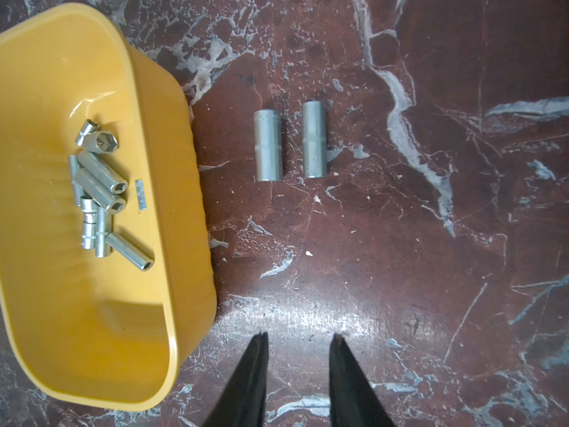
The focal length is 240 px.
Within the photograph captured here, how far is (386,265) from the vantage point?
6.74 inches

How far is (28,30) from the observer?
16.1cm

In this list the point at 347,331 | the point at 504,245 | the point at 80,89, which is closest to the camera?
the point at 504,245

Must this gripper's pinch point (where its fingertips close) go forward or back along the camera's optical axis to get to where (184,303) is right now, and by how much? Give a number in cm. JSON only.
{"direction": "forward", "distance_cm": 6.6}

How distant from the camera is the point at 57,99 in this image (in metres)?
0.222

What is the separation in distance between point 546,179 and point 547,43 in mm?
73

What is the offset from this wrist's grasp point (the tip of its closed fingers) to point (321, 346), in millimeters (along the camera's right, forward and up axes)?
(25, 98, -51)

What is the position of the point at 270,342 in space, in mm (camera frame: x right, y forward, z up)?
(-11, 207, -102)

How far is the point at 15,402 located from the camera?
0.336 metres

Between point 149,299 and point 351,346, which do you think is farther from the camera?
point 149,299

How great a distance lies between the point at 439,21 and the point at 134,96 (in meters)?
0.190

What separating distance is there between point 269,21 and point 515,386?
29.4 cm

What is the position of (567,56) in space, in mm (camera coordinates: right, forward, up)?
(161, 127, 83)

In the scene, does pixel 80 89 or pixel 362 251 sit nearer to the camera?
pixel 362 251

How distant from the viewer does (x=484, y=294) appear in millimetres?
154

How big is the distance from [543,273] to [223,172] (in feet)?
0.761

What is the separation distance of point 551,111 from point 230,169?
21.4cm

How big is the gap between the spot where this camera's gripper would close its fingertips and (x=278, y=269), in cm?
10.3

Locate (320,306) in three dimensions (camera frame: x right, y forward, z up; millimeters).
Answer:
(29, 190, -69)

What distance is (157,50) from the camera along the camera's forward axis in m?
0.210

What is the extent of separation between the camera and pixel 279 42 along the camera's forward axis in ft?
0.580

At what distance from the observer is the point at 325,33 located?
166mm

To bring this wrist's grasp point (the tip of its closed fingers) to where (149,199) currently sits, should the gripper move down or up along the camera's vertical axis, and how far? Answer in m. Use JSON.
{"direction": "up", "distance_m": 0.057}

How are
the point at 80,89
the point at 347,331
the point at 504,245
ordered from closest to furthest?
1. the point at 504,245
2. the point at 347,331
3. the point at 80,89

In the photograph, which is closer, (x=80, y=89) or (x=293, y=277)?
(x=293, y=277)

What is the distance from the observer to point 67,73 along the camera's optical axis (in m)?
0.202
